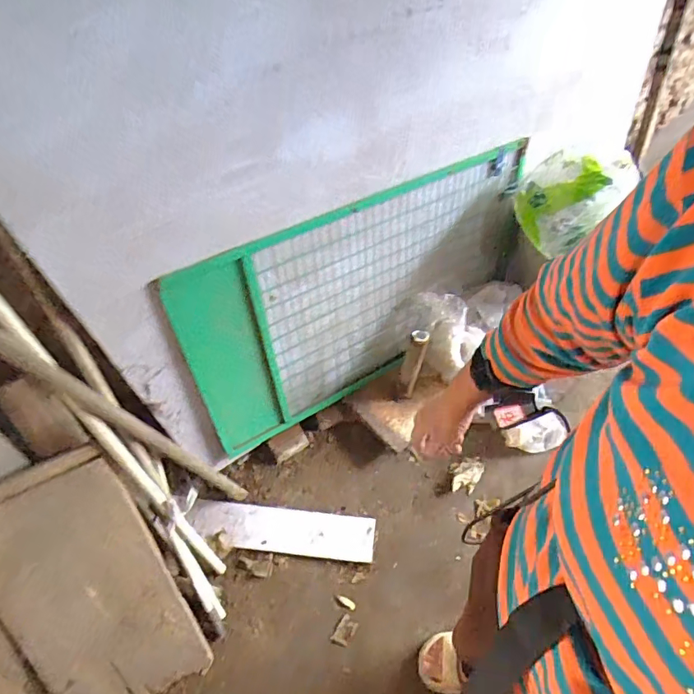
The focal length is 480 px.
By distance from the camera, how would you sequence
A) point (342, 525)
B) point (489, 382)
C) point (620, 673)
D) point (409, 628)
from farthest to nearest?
point (342, 525) > point (409, 628) > point (489, 382) > point (620, 673)

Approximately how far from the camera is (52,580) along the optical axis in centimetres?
100.0

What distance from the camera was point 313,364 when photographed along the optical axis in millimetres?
1333

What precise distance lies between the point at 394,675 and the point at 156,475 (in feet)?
2.364

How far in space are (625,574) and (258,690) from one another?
3.763 feet

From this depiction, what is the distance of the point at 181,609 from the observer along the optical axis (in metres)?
1.104

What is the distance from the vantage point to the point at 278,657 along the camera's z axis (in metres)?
1.134

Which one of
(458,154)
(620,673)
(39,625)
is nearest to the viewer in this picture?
(620,673)

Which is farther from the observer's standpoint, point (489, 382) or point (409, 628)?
point (409, 628)

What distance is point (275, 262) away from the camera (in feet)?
3.494

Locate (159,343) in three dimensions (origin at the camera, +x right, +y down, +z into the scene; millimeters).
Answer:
(-402, -8, 1027)

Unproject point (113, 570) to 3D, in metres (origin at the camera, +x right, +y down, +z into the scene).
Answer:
(-0.509, 0.487, 1.044)

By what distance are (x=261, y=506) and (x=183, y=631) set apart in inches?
13.25

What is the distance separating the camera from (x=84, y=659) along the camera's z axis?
1.039 meters

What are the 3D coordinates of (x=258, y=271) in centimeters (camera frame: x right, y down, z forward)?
(-19.5, -16.6, 105.7)

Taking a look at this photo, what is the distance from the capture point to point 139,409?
1.077m

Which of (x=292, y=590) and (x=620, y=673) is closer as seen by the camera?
(x=620, y=673)

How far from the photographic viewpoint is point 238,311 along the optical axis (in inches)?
42.88

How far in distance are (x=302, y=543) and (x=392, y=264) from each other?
0.782 meters

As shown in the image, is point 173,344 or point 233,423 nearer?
point 173,344

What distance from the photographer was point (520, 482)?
1.358 meters

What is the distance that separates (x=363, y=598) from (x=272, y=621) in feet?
0.750

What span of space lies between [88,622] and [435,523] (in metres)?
0.874
